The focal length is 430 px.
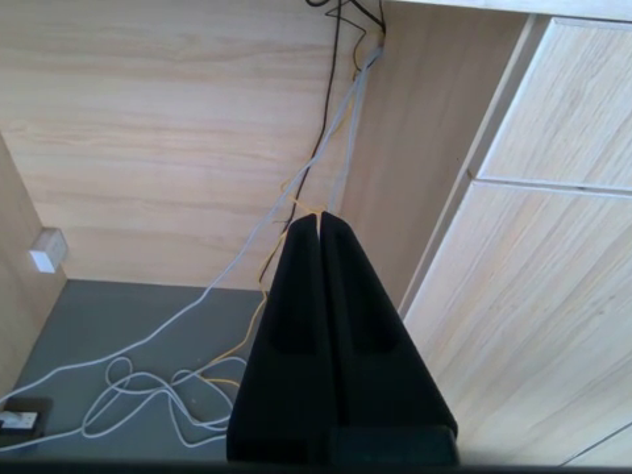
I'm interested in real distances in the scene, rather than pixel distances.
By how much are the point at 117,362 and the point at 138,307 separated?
16.2cm

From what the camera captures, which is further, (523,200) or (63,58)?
(63,58)

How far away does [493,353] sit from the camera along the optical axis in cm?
57.6

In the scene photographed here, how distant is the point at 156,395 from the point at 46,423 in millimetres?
244

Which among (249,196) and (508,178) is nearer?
(508,178)

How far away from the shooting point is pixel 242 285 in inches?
49.10

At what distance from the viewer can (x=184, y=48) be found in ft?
2.552

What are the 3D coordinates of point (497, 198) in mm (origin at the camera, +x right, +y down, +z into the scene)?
(153, -32, 389)

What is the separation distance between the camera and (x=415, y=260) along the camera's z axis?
19.46 inches

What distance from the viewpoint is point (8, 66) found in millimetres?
799

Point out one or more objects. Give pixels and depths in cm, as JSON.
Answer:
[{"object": "cabinet fronts", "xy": [578, 263], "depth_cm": 45.4}]

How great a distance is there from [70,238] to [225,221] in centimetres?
41.8

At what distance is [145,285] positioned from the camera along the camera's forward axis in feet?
4.040

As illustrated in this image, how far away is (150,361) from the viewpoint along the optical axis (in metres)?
1.091

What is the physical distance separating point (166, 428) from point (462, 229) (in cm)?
86.6

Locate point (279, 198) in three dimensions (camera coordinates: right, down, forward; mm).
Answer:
(-82, -86, 1017)

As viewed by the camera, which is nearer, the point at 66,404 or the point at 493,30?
the point at 493,30

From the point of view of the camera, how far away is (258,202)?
1026 mm
